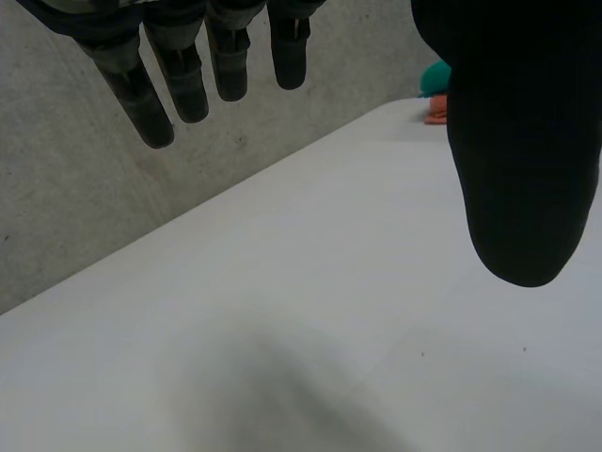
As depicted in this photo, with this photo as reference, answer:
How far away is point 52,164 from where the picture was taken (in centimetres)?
57.0

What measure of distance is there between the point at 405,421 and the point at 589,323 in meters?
0.13

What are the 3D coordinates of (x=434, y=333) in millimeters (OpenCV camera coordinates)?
(91, 72, 254)

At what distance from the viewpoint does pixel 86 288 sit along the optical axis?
1.762ft

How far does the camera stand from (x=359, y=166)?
594mm

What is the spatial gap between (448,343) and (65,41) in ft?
2.15

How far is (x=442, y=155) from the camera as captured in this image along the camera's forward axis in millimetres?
518

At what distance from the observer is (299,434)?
0.22 m

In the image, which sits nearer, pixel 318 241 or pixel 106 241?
pixel 318 241

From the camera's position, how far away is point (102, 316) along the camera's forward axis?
17.23 inches

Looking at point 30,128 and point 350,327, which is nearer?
point 350,327

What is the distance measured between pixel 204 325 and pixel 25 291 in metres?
0.41

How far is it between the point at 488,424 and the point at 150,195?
0.62 metres

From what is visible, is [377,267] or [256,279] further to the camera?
[256,279]

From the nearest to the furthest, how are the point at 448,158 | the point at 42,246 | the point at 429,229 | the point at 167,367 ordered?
1. the point at 167,367
2. the point at 429,229
3. the point at 448,158
4. the point at 42,246

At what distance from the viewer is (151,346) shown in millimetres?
350

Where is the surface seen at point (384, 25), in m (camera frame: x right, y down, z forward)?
(0.206, -0.508, 0.916)

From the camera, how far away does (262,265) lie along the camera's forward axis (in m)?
0.42

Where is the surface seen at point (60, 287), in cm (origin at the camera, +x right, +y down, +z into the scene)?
(-38.2, 9.3, 57.9)

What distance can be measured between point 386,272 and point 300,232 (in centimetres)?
15.3

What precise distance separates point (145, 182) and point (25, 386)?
379mm

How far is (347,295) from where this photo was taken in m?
0.32

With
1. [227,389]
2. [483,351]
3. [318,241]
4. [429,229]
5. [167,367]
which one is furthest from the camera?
[318,241]
